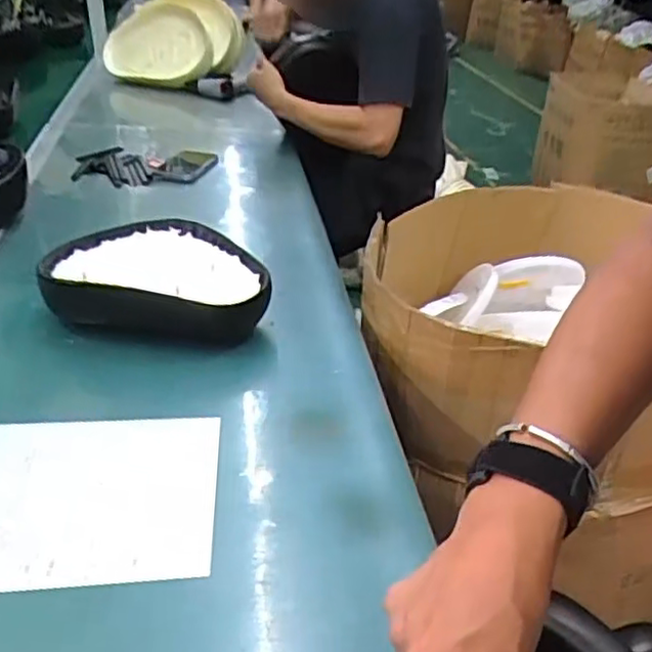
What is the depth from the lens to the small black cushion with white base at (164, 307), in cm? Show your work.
Edge pixels: (37, 264), (271, 297)
Real span parallel to the image plane ≈ 31.2 cm
Span in pixels = √((271 - 37)² + (297 - 264)²) = 236 px
Focal length ≈ 680 px
Distance = focal length × real span / span in pixels = 680 × 31.2 / 236 = 89.9 cm
